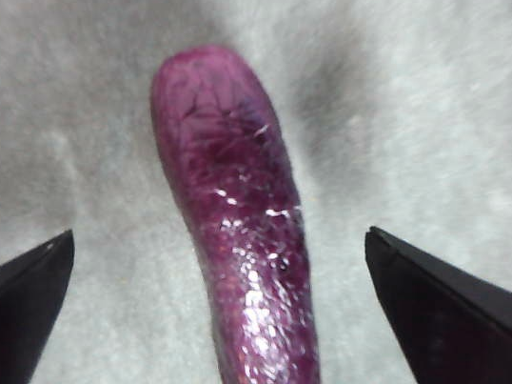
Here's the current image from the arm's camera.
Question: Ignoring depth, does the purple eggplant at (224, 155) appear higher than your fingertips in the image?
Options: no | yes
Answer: yes

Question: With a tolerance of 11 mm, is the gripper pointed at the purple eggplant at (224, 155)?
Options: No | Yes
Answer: No

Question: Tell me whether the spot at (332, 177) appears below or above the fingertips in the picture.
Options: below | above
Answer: above

